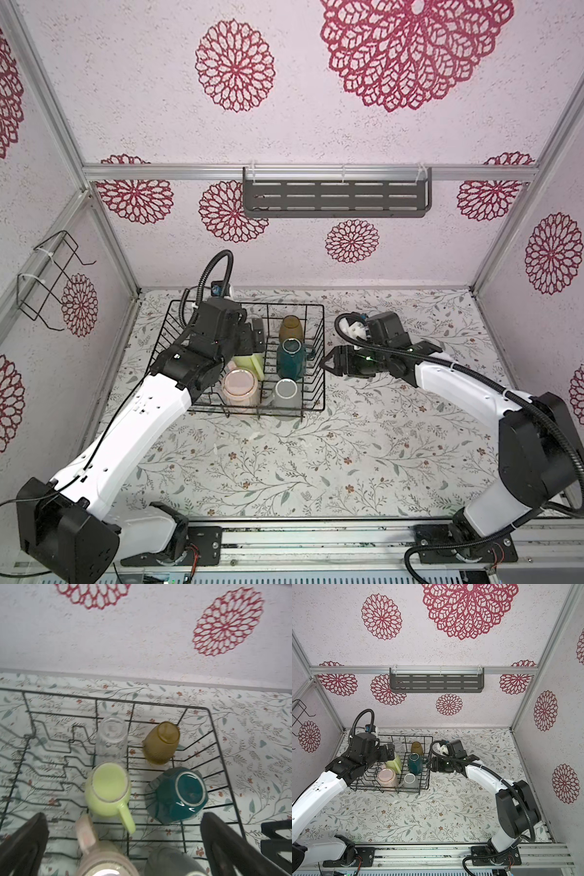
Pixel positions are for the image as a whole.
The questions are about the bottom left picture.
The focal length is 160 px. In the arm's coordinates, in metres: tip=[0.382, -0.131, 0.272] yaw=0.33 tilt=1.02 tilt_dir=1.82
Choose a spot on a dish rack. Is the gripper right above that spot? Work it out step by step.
Dish rack: at (25, 740)
Going straight down, the gripper lands at: (107, 832)
Offset right in the picture ≈ -0.200 m
Offset up in the picture ≈ 0.176 m
Picture right, in the arm's axes = (cos(yaw), sin(yaw)) = (cos(0.33), sin(0.33)) = (0.946, 0.324)
Picture up, in the arm's axes = (-sin(yaw), cos(yaw)) = (-0.324, 0.946)
Move = offset right × picture right + offset up × picture up = -0.200 × (0.946, 0.324) + 0.176 × (-0.324, 0.946) = (-0.246, 0.102) m
Goal = tip + move = (0.382, -0.131) + (-0.246, 0.102) = (0.136, -0.029) m
Length of the move = √((-0.246)² + 0.102²) = 0.266 m
Lined up (within 0.02 m)? 0.266 ≥ 0.02, so no
